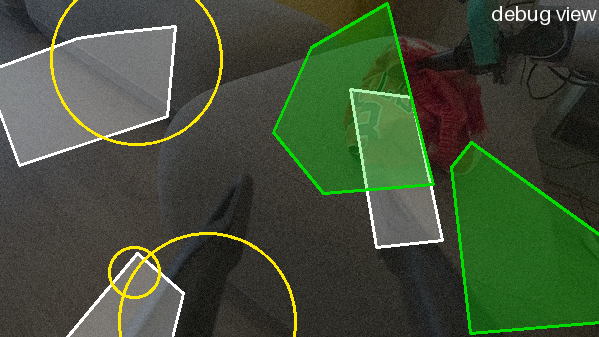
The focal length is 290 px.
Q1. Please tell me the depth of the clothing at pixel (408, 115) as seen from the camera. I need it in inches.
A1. 12.2

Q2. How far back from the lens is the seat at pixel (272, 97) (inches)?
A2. 17.0

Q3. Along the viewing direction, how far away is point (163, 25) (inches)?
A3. 28.1

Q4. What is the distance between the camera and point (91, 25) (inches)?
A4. 34.3

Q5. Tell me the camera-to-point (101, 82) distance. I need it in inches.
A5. 40.5

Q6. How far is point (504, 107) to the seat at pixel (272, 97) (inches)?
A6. 19.7

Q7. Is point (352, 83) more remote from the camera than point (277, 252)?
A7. yes

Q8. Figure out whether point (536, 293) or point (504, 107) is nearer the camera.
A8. point (536, 293)

